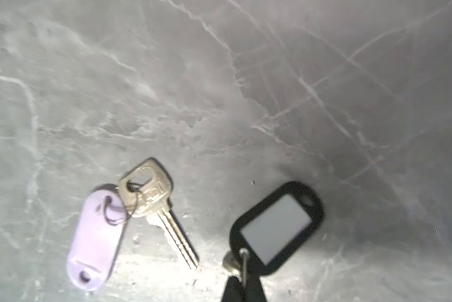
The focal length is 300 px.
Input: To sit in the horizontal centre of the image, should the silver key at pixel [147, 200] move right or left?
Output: right
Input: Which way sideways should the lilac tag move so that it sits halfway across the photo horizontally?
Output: right
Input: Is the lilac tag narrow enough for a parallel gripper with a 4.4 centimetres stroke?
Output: Yes
